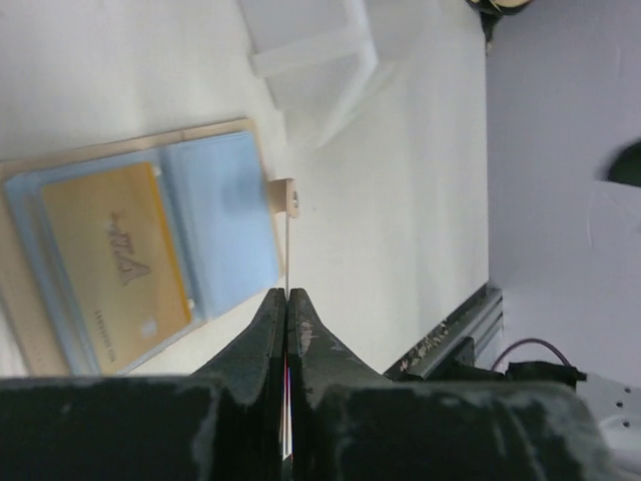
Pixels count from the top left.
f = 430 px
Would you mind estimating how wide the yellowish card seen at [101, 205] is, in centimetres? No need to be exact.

5 cm

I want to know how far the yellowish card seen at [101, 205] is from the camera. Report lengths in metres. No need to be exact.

0.19 m

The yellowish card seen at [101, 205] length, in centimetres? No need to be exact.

9 cm

